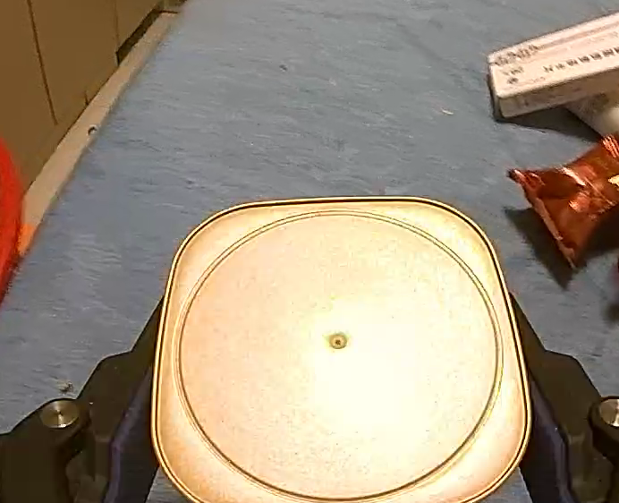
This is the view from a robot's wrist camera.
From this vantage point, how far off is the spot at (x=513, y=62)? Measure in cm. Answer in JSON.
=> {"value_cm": 29.0}
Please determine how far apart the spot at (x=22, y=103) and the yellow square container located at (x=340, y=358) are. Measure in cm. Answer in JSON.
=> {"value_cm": 122.1}
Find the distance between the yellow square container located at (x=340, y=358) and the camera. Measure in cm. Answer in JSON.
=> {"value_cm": 9.1}
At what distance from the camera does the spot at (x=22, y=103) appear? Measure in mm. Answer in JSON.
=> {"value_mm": 1074}
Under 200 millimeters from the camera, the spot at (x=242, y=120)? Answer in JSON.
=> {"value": false}
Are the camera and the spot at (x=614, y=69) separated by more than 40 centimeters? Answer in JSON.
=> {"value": false}
